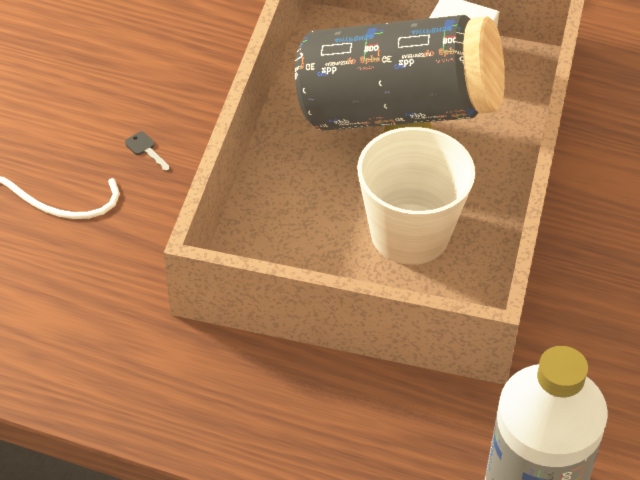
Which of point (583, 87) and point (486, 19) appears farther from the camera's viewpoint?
point (583, 87)

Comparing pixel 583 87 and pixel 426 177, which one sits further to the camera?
pixel 583 87

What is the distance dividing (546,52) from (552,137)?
7.40 inches

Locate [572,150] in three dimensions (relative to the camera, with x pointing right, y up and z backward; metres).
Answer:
(0.212, 0.075, -1.255)

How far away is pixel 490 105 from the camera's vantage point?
115.1 centimetres

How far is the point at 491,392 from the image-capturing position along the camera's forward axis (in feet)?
3.61

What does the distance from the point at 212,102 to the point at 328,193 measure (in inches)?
5.72

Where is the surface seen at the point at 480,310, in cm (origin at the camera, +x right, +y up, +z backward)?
(11.3, -5.0, -105.3)

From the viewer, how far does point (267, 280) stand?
107.8cm

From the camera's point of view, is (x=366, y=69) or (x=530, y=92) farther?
(x=530, y=92)

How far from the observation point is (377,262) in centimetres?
117.2

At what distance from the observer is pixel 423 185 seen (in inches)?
46.90

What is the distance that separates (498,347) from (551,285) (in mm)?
114

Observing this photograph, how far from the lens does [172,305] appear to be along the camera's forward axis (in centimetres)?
113.1

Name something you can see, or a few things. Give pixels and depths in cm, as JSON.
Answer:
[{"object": "jar", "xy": [400, 72], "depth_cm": 114.9}, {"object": "cup", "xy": [414, 184], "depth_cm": 119.3}]

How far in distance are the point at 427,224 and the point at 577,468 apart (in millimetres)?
240

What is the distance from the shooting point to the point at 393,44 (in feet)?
3.79

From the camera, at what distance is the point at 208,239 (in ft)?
3.84
